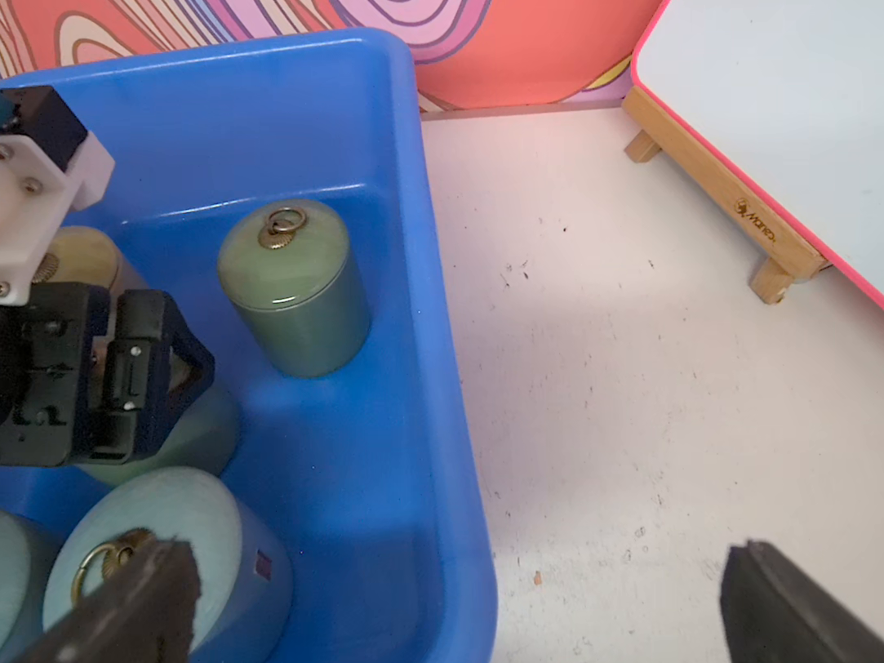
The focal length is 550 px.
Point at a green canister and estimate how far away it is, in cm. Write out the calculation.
Location: (286, 257)
Opposite edges: (267, 206), (323, 375)
Size in the image = √((323 - 267)² + (375 - 206)²) = 178 px
Actual size ≈ 11.0 cm
Depth = focal length × actual size / size in the image = 550 × 11.0 / 178 = 34.0 cm
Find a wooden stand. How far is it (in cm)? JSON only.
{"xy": [792, 260], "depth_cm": 36.6}
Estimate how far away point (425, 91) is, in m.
0.57
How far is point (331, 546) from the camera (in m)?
0.32
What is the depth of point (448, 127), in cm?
53.4
